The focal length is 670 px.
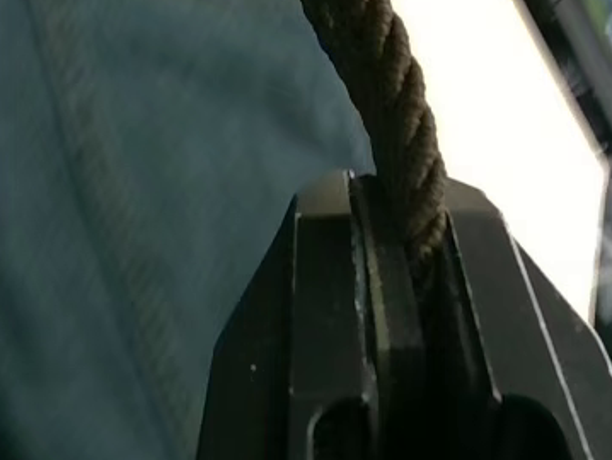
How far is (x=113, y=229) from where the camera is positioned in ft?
0.62

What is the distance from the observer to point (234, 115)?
240 millimetres

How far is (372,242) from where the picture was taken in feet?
0.24

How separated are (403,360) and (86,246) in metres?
0.14

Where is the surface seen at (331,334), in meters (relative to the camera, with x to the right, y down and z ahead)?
(0.002, 0.009, 0.062)

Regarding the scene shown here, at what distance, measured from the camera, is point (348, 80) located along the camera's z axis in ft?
0.24

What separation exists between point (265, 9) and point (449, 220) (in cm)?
21.6

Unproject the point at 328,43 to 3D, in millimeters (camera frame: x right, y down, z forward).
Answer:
(2, -20, 71)

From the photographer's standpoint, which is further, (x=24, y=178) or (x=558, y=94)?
(x=558, y=94)

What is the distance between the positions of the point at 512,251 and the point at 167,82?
0.17m

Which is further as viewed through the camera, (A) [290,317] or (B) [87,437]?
(B) [87,437]

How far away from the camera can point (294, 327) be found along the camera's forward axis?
6.3 centimetres

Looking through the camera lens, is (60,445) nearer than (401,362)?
No

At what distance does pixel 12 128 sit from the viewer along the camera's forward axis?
17.4 centimetres

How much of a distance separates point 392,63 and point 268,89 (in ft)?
0.64

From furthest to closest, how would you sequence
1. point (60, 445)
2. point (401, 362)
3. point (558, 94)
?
point (558, 94), point (60, 445), point (401, 362)

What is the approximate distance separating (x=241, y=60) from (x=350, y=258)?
0.639 feet

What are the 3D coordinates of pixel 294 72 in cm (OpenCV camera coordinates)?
(-0.5, -6.5, 27.2)

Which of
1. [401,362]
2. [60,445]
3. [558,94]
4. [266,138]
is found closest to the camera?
[401,362]

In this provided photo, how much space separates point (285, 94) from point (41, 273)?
0.13 m

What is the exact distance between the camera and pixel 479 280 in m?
0.07

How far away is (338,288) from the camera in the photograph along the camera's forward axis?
6.5cm

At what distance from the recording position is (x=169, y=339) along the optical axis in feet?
0.63
